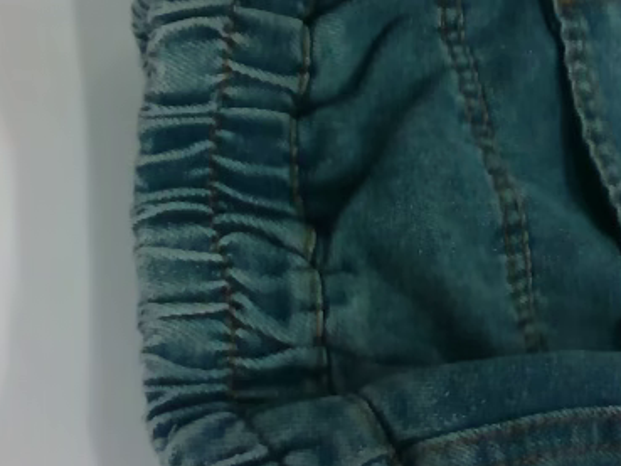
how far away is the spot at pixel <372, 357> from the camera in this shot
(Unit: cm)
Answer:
approx. 23.8 centimetres
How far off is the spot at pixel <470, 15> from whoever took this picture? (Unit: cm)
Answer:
approx. 27.6 centimetres
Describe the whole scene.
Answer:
A blue denim garment fills most of the view, lying on a plain pale surface that shows along the left side. A gathered, elasticated band runs down its left edge, and lines of stitching and seams cross the smoother fabric to the right. Another stitched section of denim lies across the bottom right.
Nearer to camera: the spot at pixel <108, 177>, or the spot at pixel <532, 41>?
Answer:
the spot at pixel <108, 177>
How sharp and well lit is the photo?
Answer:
The photo is rather dim and slightly soft, with dark shadows in the folds.
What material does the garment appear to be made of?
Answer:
It appears to be made of blue denim.
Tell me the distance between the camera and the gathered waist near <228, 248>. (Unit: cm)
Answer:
approx. 22.9 centimetres
